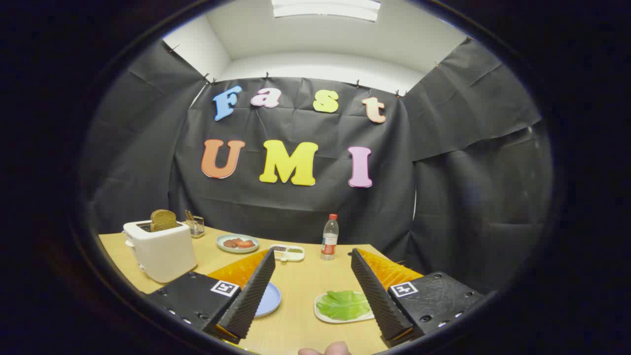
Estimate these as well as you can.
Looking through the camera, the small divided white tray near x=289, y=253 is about 59.1 cm away.
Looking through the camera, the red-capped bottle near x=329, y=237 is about 59.7 cm away.
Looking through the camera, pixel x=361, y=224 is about 100.4 cm away.
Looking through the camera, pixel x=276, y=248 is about 64.1 cm away.
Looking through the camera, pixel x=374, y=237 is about 98.4 cm away.
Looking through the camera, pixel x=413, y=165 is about 103.8 cm away.
